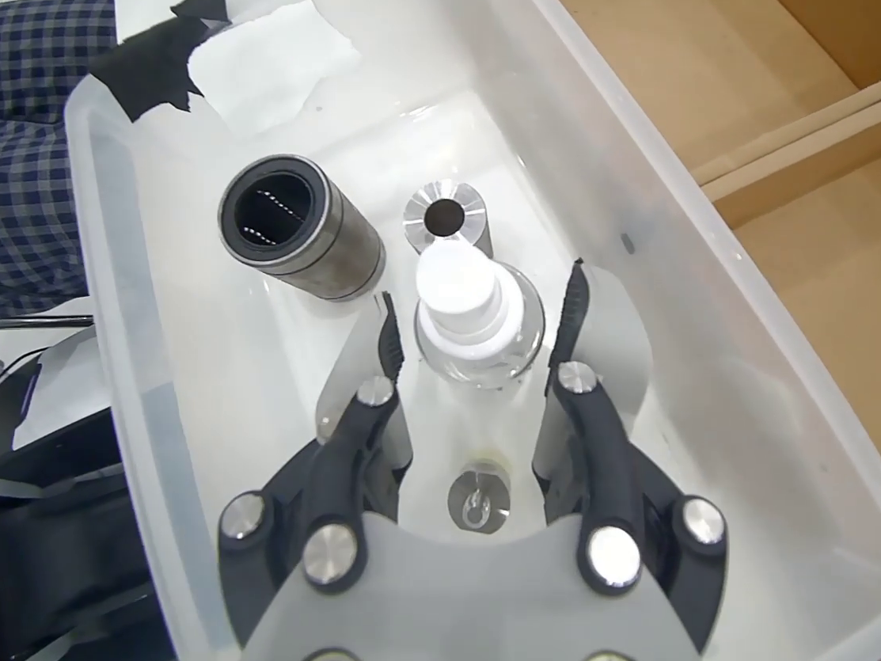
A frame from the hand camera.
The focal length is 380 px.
The white paper scrap near (265, 69) width? No need to be exact.
0.04 m
Checking: how far is the white paper scrap near (265, 69) from my camera right now? No need to be exact.
0.18 m
